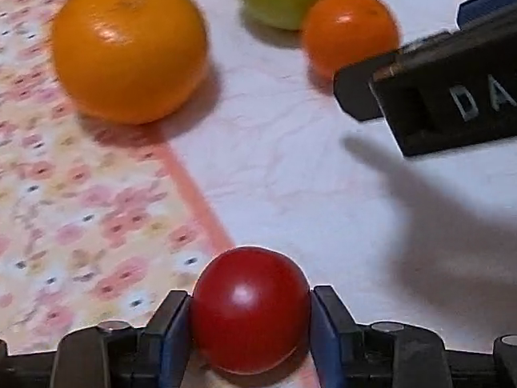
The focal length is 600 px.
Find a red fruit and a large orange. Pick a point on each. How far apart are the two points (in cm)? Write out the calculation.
Red fruit: pixel (250, 301), depth ≈ 13.7 cm
Large orange: pixel (130, 38), depth ≈ 19.1 cm
Offset across the image ≈ 8.4 cm
Depth offset = 19.1 - 13.7 = 5.4 cm
Straight-line distance = √(offset across the image² + depth offset²) = √(8.4² + 5.4²) = 10.0 cm
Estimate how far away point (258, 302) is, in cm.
13.6
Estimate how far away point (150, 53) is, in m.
0.193
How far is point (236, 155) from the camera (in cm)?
20.5
